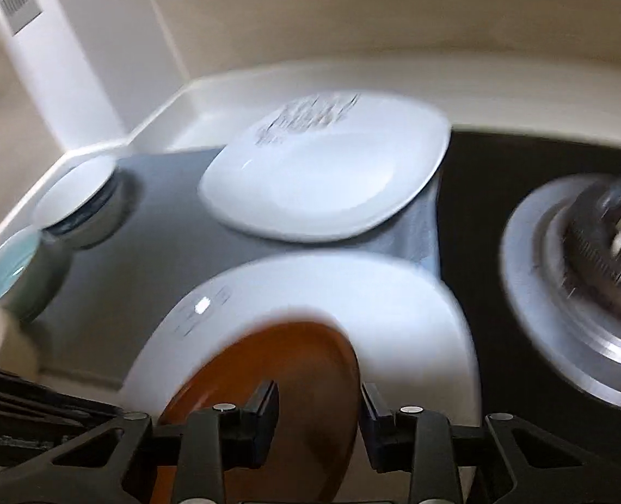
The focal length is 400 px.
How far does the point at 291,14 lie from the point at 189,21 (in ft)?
0.48

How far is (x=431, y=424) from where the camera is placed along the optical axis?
0.272ft

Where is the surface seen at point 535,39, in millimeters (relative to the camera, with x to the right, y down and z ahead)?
(254, -251, 373)

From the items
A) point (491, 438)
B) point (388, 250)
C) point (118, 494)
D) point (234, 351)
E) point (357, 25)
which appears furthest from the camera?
point (357, 25)

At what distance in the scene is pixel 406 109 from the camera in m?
0.36

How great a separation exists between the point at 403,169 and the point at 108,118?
354 millimetres

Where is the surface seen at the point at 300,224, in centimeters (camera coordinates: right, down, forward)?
(-0.7, -2.0, 29.9)

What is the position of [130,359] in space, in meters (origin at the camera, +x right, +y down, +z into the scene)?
(-0.128, 0.074, 0.265)

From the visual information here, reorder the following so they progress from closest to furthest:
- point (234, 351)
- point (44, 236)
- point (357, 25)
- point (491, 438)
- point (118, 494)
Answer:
1. point (118, 494)
2. point (491, 438)
3. point (234, 351)
4. point (44, 236)
5. point (357, 25)

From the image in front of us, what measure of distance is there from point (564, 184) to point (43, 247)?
468 mm

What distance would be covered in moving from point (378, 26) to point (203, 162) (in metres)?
0.26

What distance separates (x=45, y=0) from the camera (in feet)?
1.02

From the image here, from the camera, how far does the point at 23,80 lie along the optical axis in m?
0.41

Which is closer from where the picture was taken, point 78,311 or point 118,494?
point 118,494

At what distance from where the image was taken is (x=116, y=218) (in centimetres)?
39.1

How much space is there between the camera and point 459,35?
1.338ft

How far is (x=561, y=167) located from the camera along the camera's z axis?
0.31 metres

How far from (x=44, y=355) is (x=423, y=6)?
20.46 inches

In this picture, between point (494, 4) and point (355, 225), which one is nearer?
point (355, 225)

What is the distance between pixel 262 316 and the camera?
0.23 metres

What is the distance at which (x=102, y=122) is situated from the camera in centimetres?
44.6

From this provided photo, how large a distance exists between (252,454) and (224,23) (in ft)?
1.76

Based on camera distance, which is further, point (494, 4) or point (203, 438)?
point (494, 4)
